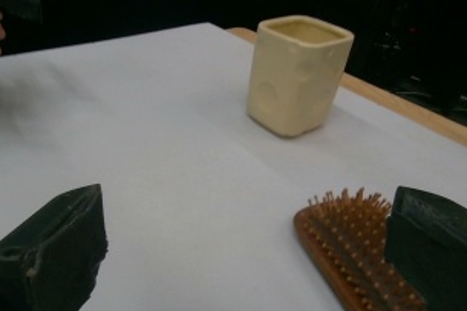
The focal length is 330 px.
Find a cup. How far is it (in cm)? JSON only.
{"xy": [302, 49], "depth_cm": 31.4}
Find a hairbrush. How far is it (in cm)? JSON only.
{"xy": [340, 227], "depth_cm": 25.4}
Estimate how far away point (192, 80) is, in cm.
48.4
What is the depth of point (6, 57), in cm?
50.4
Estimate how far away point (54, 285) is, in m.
0.068
